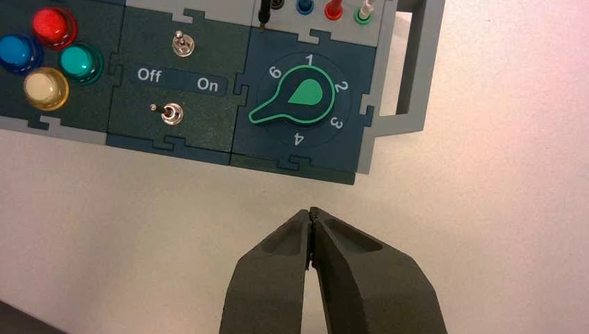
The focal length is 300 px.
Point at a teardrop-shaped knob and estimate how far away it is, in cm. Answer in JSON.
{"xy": [294, 98], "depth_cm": 21.0}
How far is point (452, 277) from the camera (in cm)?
32.3
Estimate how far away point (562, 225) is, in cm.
32.1
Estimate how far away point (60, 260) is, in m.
0.32
